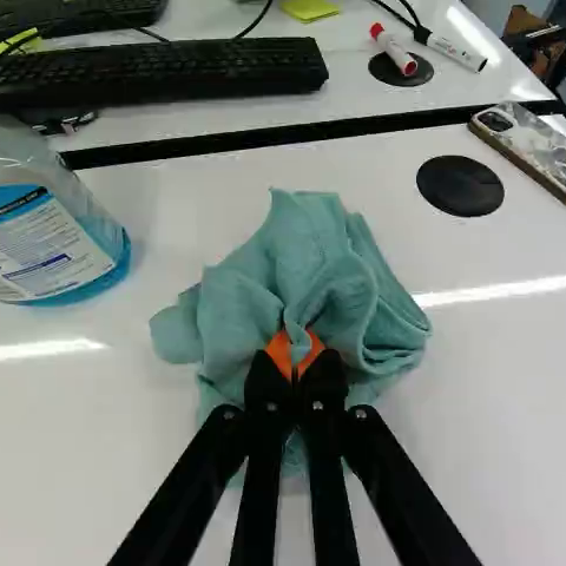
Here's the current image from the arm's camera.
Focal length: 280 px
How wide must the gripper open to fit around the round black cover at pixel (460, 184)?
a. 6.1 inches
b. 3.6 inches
b
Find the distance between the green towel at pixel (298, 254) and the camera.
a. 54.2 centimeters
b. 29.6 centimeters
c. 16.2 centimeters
c
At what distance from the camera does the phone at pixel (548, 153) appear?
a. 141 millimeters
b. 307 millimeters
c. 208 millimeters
b
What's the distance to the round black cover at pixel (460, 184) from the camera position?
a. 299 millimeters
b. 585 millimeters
a
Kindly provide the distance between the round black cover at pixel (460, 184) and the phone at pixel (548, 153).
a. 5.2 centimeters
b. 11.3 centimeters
b
